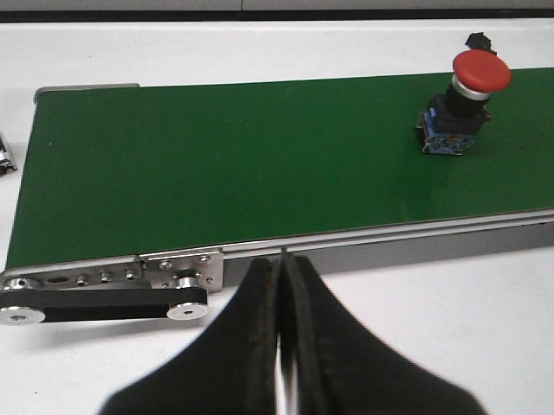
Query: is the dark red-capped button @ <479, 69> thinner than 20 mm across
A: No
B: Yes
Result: A
